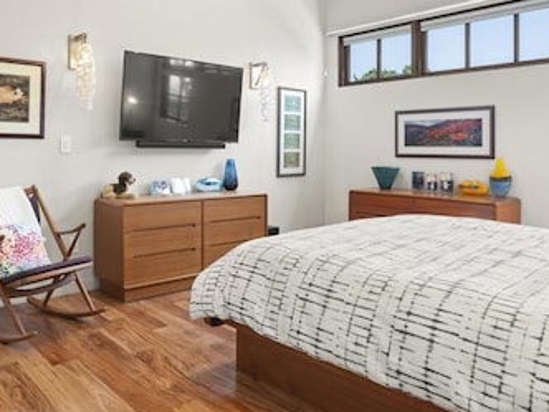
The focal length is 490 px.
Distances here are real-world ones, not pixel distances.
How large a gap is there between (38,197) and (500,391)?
117 inches

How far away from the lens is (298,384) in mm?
2207

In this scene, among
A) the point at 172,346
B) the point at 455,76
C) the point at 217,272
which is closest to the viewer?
the point at 217,272

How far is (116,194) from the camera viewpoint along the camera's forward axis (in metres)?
3.76

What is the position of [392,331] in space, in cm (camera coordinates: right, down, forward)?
(38, 40, 169)

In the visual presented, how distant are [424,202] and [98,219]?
8.79 ft

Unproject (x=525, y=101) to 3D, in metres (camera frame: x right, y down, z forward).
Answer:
(2.06, -0.88, 4.11)

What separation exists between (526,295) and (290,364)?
104cm

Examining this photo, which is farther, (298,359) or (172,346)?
(172,346)

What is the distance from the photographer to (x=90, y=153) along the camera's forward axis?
376 cm

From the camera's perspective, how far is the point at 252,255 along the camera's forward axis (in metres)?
2.25

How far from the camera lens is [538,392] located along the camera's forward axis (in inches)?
54.6

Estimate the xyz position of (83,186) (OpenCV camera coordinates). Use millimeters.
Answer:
(-1483, -162, 3745)

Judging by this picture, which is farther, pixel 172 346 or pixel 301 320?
pixel 172 346

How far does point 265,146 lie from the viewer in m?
5.01

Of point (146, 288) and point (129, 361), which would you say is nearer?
point (129, 361)

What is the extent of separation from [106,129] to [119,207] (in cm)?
75

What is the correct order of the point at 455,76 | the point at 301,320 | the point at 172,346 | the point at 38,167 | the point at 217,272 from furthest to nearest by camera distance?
the point at 455,76 > the point at 38,167 > the point at 172,346 > the point at 217,272 > the point at 301,320

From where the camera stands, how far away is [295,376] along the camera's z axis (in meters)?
2.22

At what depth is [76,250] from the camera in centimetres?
374

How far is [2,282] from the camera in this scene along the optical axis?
109 inches

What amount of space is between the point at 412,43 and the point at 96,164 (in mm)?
3205

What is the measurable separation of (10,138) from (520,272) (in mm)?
3196
